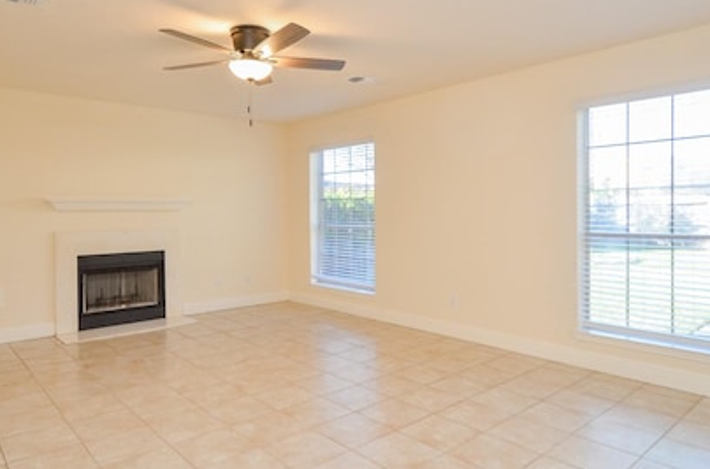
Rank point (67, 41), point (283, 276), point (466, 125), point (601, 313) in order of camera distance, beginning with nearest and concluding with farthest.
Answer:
1. point (67, 41)
2. point (601, 313)
3. point (466, 125)
4. point (283, 276)

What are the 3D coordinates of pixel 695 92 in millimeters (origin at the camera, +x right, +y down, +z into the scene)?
(2446, -1033, 3677)

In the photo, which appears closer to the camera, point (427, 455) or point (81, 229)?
point (427, 455)

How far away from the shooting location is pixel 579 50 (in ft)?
13.4

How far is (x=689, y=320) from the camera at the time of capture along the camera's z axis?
3.85 metres

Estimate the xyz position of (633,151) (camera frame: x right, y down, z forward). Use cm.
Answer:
(221, -67, 409)

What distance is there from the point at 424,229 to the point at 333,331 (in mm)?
1498

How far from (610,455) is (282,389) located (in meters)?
2.19

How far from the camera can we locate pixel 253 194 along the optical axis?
7.17 metres

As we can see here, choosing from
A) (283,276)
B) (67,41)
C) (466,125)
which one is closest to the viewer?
(67,41)

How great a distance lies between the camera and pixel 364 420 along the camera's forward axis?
11.0 feet

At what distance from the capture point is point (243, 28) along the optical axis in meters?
3.28

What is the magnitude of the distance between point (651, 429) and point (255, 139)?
18.4ft

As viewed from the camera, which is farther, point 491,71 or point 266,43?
point 491,71

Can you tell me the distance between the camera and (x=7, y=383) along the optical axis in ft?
13.2

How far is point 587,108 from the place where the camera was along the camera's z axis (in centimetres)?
426

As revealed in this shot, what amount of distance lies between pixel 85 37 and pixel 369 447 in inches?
132

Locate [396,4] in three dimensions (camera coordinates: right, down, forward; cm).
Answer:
(25, -143, 309)

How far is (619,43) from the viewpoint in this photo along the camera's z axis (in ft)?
12.8

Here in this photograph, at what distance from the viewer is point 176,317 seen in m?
6.37

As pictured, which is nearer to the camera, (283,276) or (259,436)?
(259,436)

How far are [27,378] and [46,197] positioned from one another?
2102mm

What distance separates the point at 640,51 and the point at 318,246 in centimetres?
458
